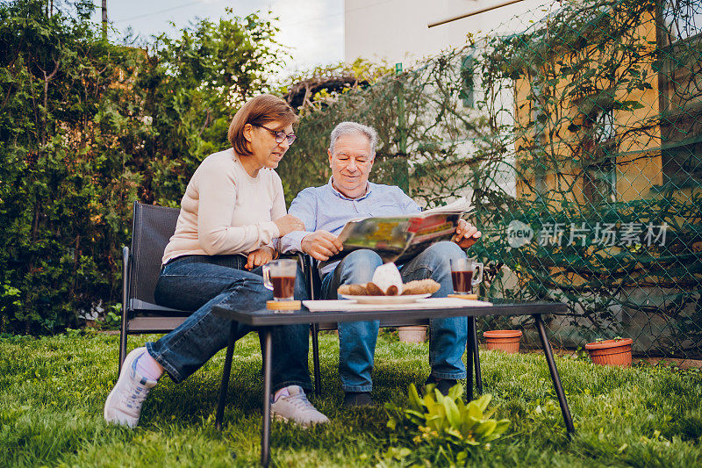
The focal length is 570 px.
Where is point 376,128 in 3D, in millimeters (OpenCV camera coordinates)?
(219, -890, 4781)

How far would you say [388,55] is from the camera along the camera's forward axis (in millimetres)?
10016

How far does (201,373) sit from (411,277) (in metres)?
1.29

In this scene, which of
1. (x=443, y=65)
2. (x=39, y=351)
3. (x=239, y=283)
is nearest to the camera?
(x=239, y=283)

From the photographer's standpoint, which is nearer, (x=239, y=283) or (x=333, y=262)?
(x=239, y=283)

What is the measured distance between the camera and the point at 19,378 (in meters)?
2.70

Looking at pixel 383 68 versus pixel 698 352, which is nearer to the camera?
pixel 698 352

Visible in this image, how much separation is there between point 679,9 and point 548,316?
6.38ft

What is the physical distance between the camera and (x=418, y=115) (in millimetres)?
4508

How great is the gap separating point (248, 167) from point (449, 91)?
2379 millimetres

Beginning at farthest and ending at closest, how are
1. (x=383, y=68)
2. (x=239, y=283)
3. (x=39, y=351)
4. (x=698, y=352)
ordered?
(x=383, y=68), (x=39, y=351), (x=698, y=352), (x=239, y=283)

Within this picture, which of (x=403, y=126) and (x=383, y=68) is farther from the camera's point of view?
(x=383, y=68)

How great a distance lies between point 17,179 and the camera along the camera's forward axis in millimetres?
4344

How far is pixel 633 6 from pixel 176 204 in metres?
3.63

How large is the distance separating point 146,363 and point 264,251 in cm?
68

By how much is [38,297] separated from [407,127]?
10.4 ft

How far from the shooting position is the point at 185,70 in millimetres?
4984

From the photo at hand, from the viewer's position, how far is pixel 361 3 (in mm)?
10922

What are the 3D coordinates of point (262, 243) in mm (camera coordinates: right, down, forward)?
(-349, 38, 2234)

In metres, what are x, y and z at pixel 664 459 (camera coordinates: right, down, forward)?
(0.79, 0.57, 1.42)

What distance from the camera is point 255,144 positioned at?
229 centimetres

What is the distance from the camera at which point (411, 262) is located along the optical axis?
2275 millimetres

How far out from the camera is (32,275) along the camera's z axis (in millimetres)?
4320
